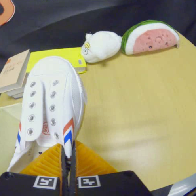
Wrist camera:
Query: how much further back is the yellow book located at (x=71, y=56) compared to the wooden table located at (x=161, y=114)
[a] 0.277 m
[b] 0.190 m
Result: [b] 0.190 m
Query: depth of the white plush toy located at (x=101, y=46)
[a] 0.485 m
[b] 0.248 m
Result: [a] 0.485 m
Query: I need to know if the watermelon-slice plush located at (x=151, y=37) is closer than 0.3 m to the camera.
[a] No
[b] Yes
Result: [a] No
